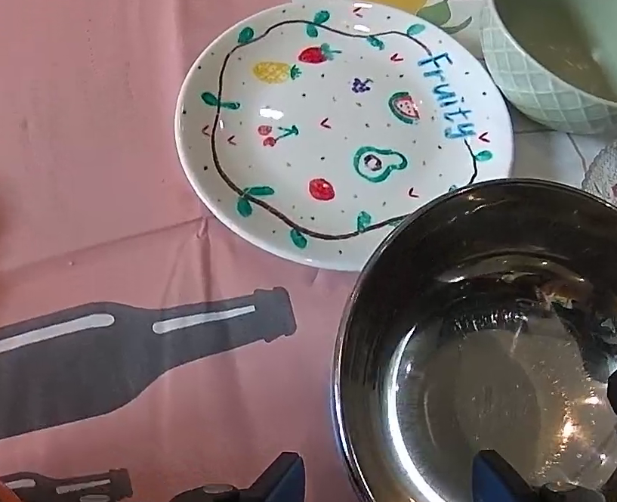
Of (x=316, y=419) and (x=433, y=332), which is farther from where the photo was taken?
(x=316, y=419)

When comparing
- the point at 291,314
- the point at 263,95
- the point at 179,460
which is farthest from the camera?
the point at 263,95

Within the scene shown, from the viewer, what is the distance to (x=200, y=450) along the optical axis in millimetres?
195

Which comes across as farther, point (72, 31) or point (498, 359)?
point (72, 31)

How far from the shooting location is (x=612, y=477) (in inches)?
6.19

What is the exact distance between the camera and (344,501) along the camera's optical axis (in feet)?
0.627

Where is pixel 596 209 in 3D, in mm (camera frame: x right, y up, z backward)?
(90, 15, -162)

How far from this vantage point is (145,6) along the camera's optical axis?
10.91 inches

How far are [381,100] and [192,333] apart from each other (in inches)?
5.20

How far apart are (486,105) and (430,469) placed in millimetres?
168

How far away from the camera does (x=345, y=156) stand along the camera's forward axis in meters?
0.238

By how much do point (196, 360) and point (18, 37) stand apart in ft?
0.689

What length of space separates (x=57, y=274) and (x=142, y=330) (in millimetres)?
46

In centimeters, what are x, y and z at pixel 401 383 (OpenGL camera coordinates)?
(2.9, -4.1, -17.0)

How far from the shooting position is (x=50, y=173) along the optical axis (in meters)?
0.236

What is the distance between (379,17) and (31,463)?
254 millimetres

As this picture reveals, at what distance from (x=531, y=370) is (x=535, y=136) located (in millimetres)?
135

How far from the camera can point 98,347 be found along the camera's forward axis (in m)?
0.208

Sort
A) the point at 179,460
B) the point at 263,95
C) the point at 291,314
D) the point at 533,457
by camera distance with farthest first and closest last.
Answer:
the point at 263,95, the point at 291,314, the point at 179,460, the point at 533,457

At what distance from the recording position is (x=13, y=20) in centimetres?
27.3

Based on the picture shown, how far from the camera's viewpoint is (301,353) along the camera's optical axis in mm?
212

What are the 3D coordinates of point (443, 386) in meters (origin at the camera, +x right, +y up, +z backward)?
(0.043, -0.043, -0.173)

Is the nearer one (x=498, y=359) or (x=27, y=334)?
(x=498, y=359)
